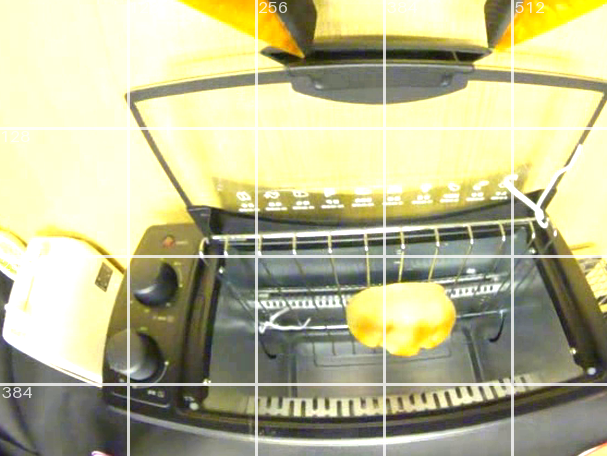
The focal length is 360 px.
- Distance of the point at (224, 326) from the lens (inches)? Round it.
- About 10 inches
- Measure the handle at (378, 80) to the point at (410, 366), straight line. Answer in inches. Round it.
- About 14 inches
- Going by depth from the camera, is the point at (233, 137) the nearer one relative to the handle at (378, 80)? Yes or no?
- No
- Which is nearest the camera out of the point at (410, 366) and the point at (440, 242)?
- The point at (440, 242)
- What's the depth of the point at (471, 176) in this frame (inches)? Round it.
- About 10 inches
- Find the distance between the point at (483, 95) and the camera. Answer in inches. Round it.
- About 7 inches
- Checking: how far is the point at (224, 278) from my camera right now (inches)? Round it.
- About 10 inches
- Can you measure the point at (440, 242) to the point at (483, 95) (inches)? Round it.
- About 5 inches
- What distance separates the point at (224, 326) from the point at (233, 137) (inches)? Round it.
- About 6 inches
